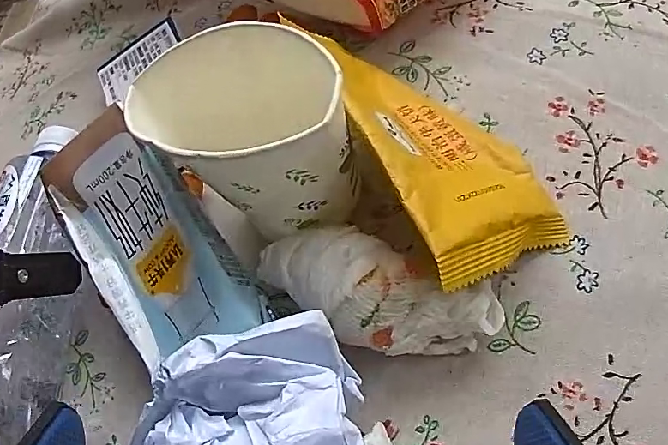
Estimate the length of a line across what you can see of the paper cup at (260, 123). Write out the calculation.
Real span ≈ 5.7 cm
Edge pixels: (212, 187), (321, 45)
Span in the image = √((321 − 212)² + (187 − 45)²) = 179 px
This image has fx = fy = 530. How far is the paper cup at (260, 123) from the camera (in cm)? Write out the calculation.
Depth = focal length × real span / span in the image = 530 × 5.7 / 179 = 16.9 cm
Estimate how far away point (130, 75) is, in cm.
27.6
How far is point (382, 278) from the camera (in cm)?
17.5
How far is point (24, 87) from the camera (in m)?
0.355
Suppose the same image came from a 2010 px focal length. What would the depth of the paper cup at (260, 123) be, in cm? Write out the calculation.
Depth = focal length × real span / span in the image = 2010 × 5.7 / 179 = 64.0 cm
